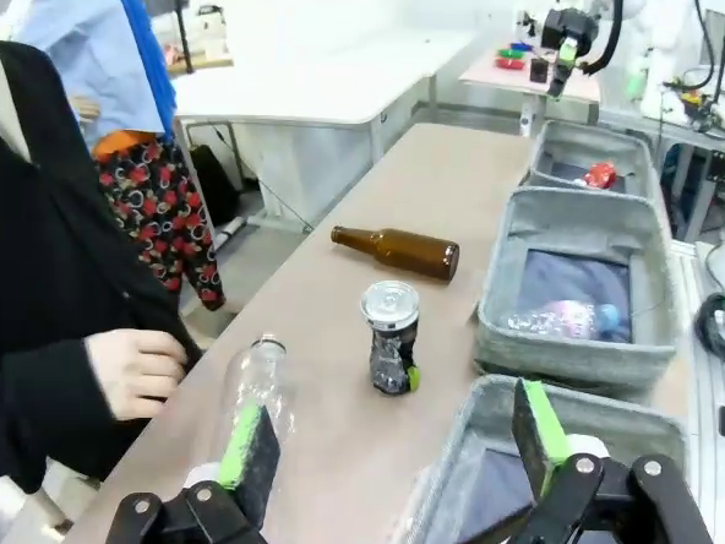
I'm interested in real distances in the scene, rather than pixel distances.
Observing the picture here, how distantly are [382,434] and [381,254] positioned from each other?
10.62 inches

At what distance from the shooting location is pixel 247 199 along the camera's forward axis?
8.332 feet

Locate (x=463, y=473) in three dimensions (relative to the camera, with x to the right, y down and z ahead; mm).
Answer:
(96, 192, 388)

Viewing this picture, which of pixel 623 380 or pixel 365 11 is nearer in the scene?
pixel 623 380

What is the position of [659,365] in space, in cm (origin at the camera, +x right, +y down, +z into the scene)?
(29.4, 9.1, 36.5)

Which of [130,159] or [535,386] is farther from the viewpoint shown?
[130,159]

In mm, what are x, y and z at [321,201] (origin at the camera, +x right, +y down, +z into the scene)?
(-215, -369, 2306)

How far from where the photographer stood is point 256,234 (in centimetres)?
227.7

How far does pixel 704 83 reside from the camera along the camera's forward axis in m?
1.199

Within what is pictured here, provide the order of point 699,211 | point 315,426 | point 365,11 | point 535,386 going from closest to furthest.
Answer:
point 535,386 < point 315,426 < point 699,211 < point 365,11

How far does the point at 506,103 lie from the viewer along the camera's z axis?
10.138 feet

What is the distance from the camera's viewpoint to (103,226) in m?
0.472

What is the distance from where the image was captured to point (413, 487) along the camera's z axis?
0.390 meters

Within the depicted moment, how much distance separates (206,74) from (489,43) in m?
2.045

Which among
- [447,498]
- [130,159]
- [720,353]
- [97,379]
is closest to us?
[97,379]

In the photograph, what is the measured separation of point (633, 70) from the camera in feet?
5.988

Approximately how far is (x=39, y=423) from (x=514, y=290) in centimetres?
56.3

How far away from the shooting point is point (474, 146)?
3.076 feet

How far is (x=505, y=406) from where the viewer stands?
39.4 centimetres

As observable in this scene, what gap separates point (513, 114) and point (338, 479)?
10.722 ft

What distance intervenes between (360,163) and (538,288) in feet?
6.697

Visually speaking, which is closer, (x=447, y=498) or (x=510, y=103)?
(x=447, y=498)

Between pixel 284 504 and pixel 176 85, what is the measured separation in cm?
181.9
